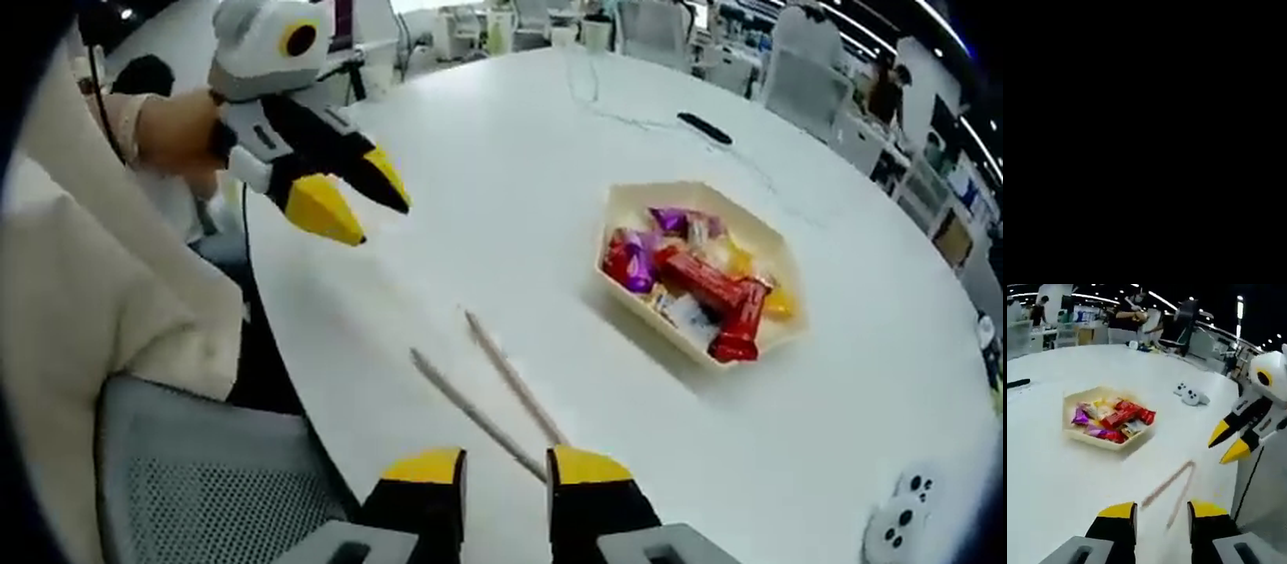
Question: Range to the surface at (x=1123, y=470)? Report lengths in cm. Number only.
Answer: 24.6

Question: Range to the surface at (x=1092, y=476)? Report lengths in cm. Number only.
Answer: 21.9

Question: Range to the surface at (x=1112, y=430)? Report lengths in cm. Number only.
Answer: 28.2

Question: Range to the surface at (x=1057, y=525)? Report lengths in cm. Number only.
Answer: 13.9

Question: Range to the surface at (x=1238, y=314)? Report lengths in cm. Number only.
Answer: 303.9

